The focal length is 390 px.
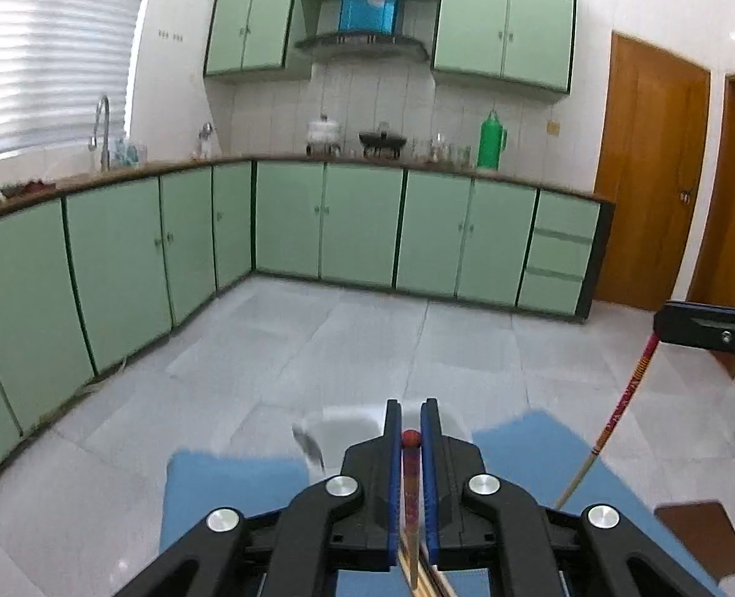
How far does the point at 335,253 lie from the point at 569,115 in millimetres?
1830

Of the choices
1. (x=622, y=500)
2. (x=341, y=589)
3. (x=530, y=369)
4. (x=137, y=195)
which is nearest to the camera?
(x=341, y=589)

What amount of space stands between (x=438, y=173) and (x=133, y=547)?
6.890ft

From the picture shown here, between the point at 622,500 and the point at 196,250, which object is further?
the point at 196,250

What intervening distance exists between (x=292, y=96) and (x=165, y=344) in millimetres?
1965

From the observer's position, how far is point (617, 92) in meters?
1.960

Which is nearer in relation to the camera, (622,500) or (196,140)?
(622,500)

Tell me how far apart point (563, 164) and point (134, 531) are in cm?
291.7

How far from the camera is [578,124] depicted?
213.5cm

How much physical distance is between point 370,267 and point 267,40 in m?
1.650

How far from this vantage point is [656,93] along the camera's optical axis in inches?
73.20

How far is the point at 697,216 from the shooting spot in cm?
205.4

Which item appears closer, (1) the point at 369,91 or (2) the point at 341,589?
(2) the point at 341,589

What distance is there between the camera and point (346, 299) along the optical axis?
2.263 meters

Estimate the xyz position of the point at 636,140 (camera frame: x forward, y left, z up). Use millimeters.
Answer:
(2042, -1844, 1138)

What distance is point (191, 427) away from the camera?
116.1 cm

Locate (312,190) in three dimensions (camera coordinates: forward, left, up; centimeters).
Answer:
(222.1, 33.3, 64.1)

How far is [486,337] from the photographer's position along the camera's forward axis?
190.3 centimetres

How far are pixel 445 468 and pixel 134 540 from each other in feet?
3.515

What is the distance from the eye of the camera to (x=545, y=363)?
1.684 metres

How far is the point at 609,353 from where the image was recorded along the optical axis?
69.99 inches

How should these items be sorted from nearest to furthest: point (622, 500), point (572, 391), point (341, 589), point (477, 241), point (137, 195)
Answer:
1. point (341, 589)
2. point (622, 500)
3. point (137, 195)
4. point (572, 391)
5. point (477, 241)

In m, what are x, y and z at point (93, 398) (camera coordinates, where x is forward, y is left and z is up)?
(1.195, 1.094, -0.376)
